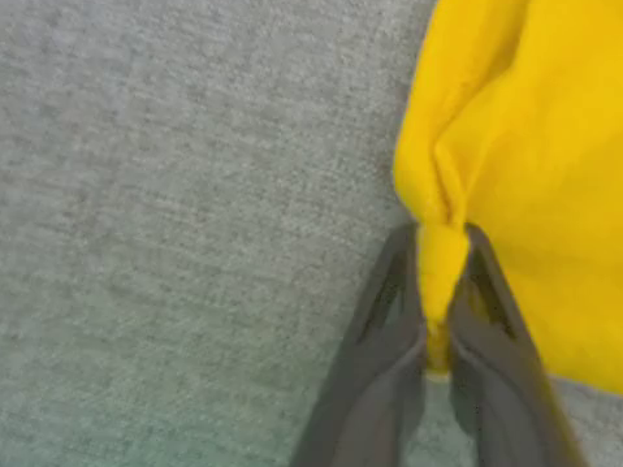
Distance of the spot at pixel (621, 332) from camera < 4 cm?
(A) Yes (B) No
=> (B) No
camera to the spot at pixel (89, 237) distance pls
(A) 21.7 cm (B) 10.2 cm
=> (B) 10.2 cm
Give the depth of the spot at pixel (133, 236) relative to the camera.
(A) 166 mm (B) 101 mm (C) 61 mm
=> (B) 101 mm
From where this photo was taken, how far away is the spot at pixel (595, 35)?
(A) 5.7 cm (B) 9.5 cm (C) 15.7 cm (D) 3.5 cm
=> (B) 9.5 cm
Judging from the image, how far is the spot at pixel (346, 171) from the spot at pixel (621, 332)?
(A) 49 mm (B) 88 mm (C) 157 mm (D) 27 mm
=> (A) 49 mm
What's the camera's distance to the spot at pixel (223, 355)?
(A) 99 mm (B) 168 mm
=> (A) 99 mm
